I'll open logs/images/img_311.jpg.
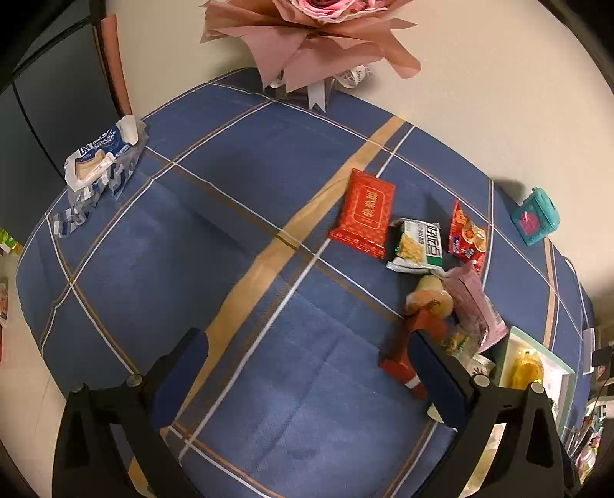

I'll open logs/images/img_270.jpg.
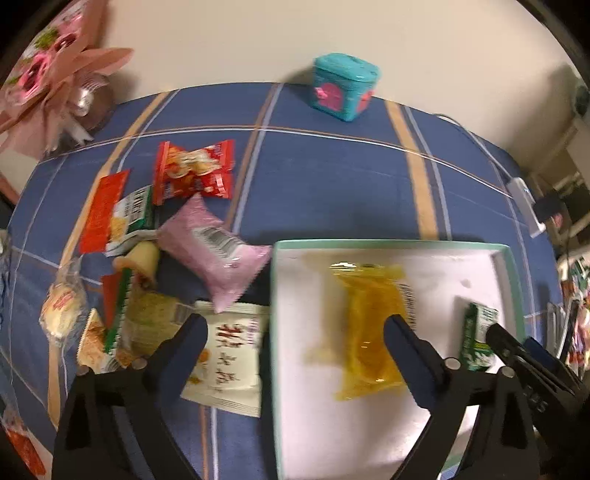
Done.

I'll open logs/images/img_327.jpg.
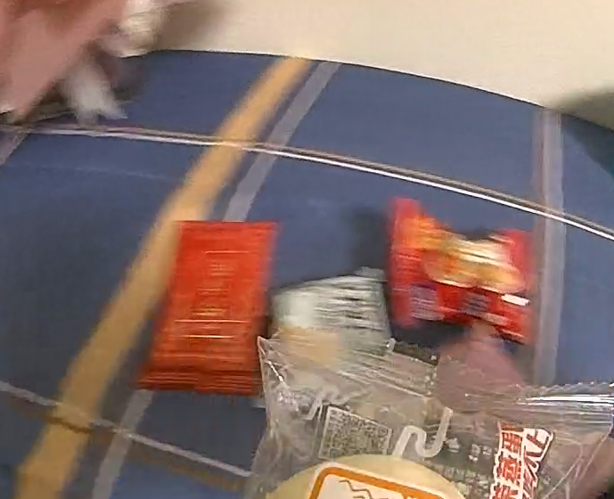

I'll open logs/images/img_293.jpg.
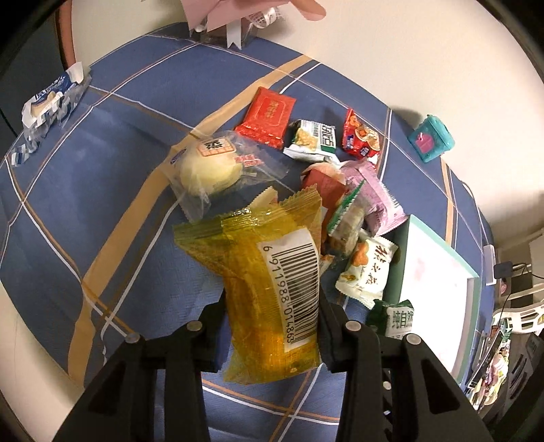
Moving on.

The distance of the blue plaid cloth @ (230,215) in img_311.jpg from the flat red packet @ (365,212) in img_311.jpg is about 5.8 inches.
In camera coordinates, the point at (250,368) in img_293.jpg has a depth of 3.6 inches.
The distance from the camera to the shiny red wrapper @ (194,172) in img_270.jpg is 7.7 inches.
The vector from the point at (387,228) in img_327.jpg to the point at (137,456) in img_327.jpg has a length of 7.8 inches.
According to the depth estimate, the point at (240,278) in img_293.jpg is 3.2 inches from the camera.
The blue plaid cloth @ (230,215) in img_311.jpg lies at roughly 9.5 inches from the camera.
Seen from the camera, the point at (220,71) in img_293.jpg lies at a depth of 10.3 inches.
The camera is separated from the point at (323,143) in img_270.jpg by 10.0 inches.
